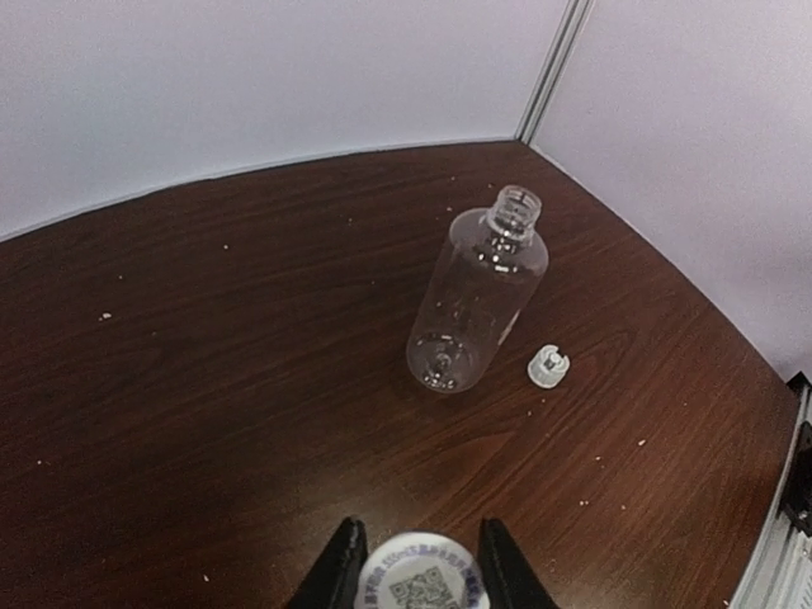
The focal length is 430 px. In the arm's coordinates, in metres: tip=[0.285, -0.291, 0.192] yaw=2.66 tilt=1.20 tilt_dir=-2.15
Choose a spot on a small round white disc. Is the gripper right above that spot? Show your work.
Small round white disc: at (418, 582)
Spot straight below the gripper: (421, 538)
Offset right in the image ≈ -0.003 m
Offset up in the image ≈ -0.012 m
Image right, in the arm's axes = (cos(yaw), sin(yaw)) = (cos(2.66), sin(2.66)) = (-0.886, 0.463)
Image up, in the arm's axes = (-sin(yaw), cos(yaw)) = (-0.463, -0.886)
Move = offset right × image right + offset up × image up = -0.003 × (-0.886, 0.463) + (-0.012) × (-0.463, -0.886) = (0.008, 0.009) m
Target = tip + move = (0.285, -0.291) + (0.008, 0.009) = (0.293, -0.282) m
Distance to move = √(0.008² + 0.009²) = 0.012 m
Lined up (within 0.02 m)? 0.012 < 0.02, so yes
